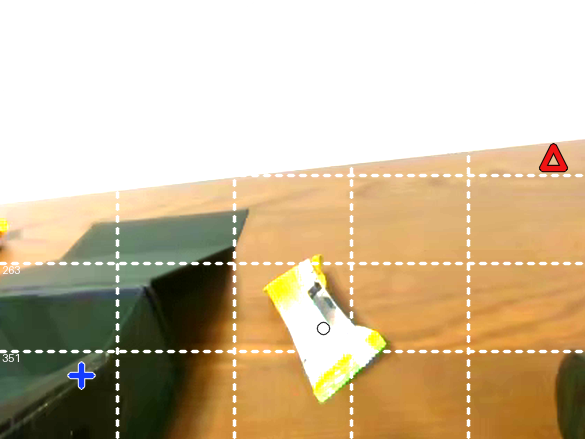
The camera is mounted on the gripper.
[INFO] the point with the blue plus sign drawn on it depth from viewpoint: 8.6 cm.
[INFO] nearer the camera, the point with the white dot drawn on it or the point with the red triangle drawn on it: The point with the white dot drawn on it.
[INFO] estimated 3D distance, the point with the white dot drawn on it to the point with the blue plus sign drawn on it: 23.9 cm.
